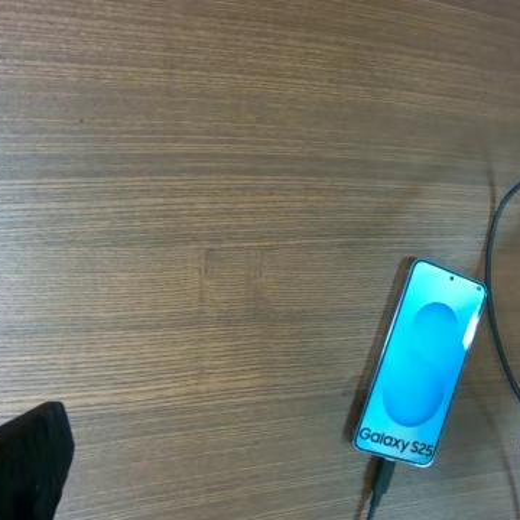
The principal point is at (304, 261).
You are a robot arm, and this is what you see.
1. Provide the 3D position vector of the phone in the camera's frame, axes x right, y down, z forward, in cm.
(10.2, 3.8, 35.1)
